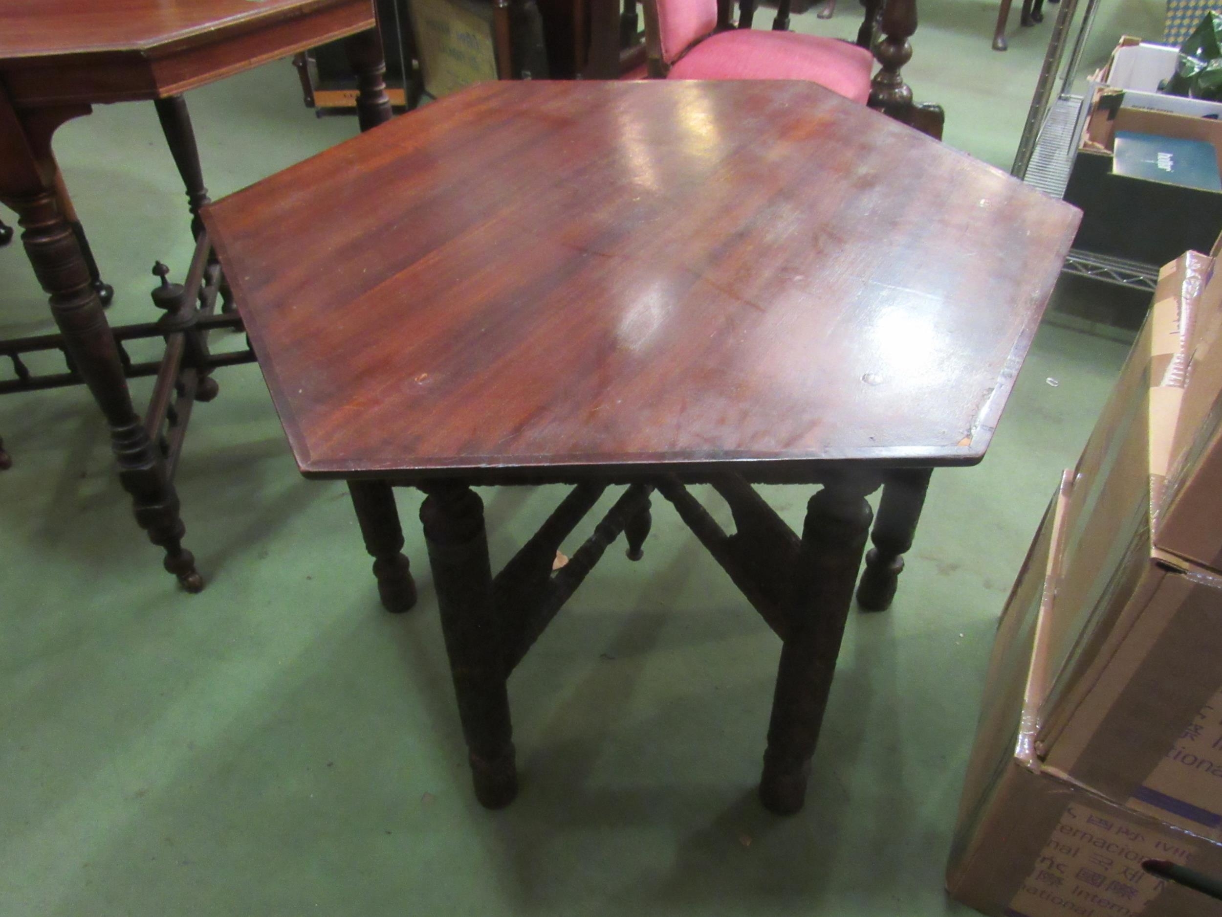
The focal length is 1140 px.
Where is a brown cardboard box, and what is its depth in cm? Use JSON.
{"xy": [1122, 465], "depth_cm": 107.6}
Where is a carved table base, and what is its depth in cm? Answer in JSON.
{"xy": [539, 594], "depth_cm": 124.4}
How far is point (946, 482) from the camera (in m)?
1.77
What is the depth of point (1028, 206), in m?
1.20
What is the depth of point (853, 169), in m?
1.28
